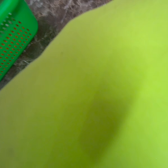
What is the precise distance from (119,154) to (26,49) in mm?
293

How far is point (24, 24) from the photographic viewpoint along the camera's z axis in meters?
0.223

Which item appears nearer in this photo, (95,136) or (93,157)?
(93,157)

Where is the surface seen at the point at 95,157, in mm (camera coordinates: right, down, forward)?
(8, 46, 63)

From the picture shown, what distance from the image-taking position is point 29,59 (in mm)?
264

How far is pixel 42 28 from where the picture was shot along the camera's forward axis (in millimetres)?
267

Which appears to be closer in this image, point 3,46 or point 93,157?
point 93,157

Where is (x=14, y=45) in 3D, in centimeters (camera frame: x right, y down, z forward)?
(-14.6, -7.8, 23.4)

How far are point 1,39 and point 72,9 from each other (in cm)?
16.6

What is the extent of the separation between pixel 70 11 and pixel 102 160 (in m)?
0.305

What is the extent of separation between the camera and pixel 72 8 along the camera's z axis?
25.4 cm

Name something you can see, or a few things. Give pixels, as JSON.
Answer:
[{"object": "lime cloth", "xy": [114, 72]}]

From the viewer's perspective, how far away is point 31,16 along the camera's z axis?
0.228 m

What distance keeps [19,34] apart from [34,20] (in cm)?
4.7

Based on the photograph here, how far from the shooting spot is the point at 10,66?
0.260m

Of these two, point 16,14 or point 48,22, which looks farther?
point 48,22

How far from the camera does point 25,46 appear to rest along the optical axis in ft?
0.847

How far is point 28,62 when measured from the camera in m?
0.263
